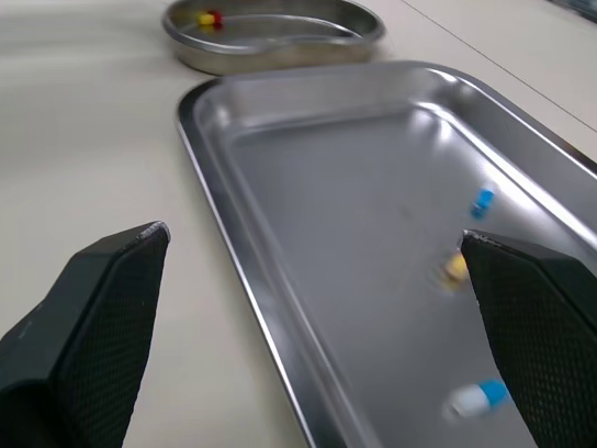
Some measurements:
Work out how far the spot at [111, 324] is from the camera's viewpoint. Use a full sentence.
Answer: The spot at [111, 324] is at a depth of 6.7 cm.
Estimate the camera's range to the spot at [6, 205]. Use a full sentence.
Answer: The scene depth at the spot at [6, 205] is 19.0 cm.
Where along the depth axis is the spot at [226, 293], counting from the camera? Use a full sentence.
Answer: Measured from the camera, the spot at [226, 293] is 17.3 cm away.
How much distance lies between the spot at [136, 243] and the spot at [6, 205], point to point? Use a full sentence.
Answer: The Euclidean distance from the spot at [136, 243] to the spot at [6, 205] measures 15.0 cm.
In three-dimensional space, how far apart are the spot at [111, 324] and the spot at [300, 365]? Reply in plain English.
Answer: Straight-line distance, the spot at [111, 324] to the spot at [300, 365]: 8.3 cm.
